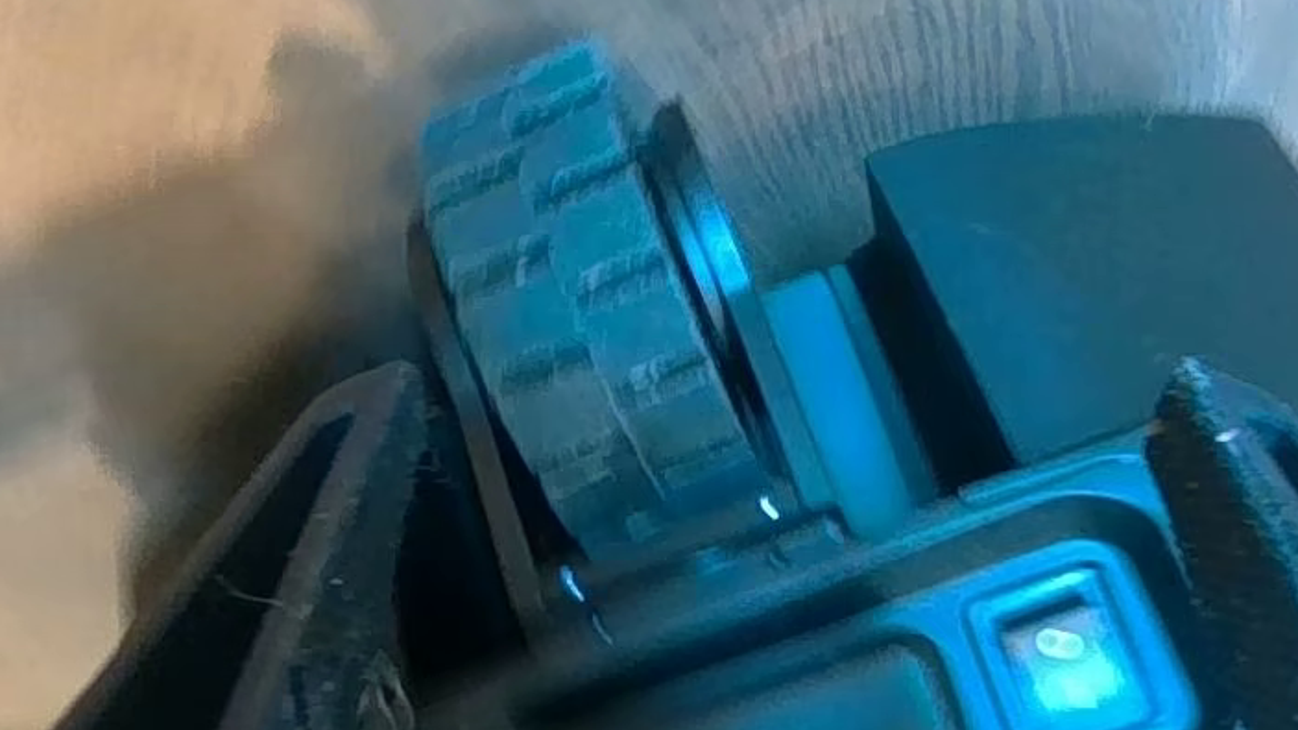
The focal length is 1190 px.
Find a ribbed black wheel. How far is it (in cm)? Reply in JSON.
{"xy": [552, 246], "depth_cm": 25.6}
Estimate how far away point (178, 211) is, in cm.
34.7
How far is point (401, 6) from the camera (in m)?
0.298
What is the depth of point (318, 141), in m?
0.337
